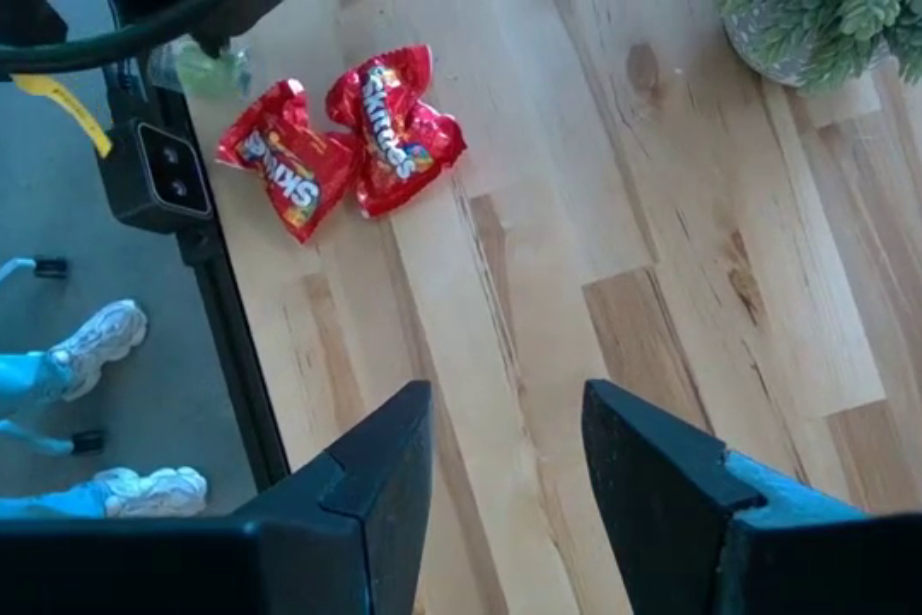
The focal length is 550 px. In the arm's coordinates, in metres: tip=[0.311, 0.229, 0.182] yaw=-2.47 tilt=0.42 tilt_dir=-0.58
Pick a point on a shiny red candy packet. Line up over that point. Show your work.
Shiny red candy packet: at (412, 137)
Going straight down, the gripper lands at: (533, 353)
Gap right in the image: about -0.062 m
Gap up in the image: about 0.113 m
Image right, in the arm's axes = (cos(yaw), sin(yaw)) = (cos(-2.47), sin(-2.47)) = (-0.783, -0.622)
Image up, in the arm's axes = (-sin(yaw), cos(yaw)) = (0.622, -0.783)
Move = gap right * image right + gap up * image up = -0.062 * (-0.783, -0.622) + 0.113 * (0.622, -0.783) = (0.119, -0.050) m
Goal = tip + move = (0.311, 0.229) + (0.119, -0.050) = (0.430, 0.179) m
Length of the move = sqrt(0.119^2 + (-0.050)^2) = 0.129 m
Already lined up (within 0.02 m)? 0.129 >= 0.02, so no
